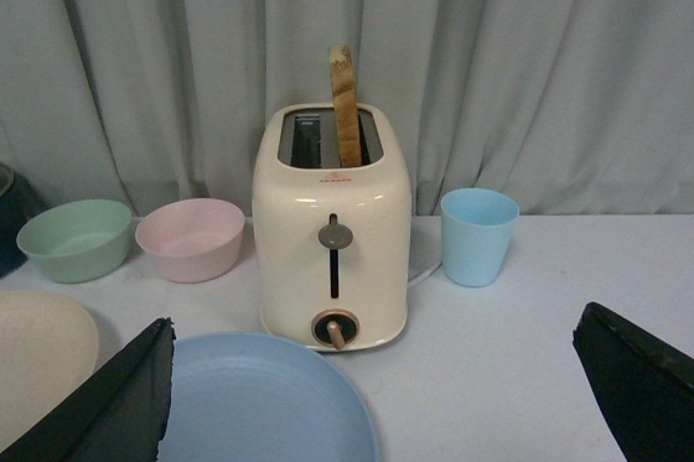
[request] What is the distance between the blue plate at pixel column 269, row 424 and the toaster at pixel column 332, row 223, measured point to point?
Options: 158 millimeters | 223 millimeters
[reply] 158 millimeters
[request] Of the blue plate at pixel column 269, row 424 and the beige plate at pixel column 1, row 356, which one is farther from the camera?
Options: the beige plate | the blue plate
[reply] the beige plate
[request] From where this photo was taken, how far away is the toaster?
Options: 347 millimeters | 48 millimeters | 179 millimeters | 93 millimeters
[reply] 347 millimeters
[request] For the toaster, is its width over 90 millimeters?
Options: Yes | No
[reply] Yes
